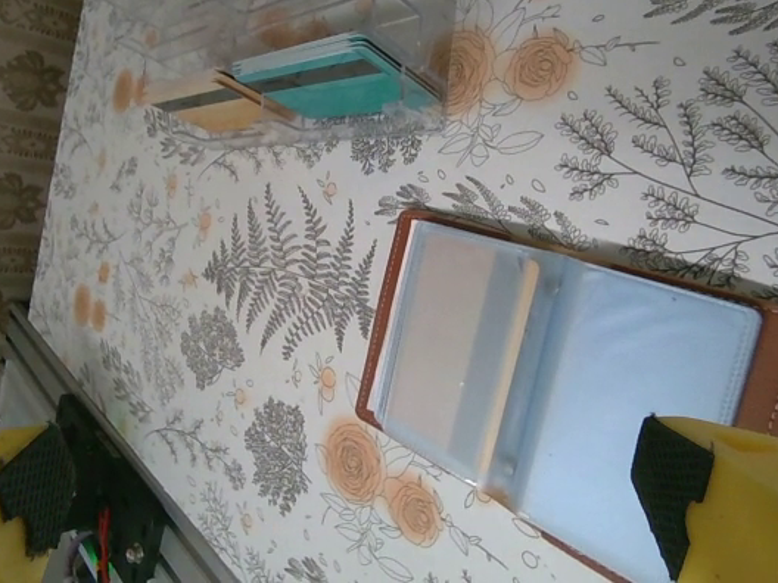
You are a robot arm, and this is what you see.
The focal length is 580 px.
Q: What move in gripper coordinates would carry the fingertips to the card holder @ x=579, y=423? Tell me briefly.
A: You'd move 81 mm right, 75 mm down and 83 mm forward.
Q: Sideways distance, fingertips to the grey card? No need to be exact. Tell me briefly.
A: It comes to 41 mm right.
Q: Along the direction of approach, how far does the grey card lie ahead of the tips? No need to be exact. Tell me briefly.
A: 128 mm from the fingertips.
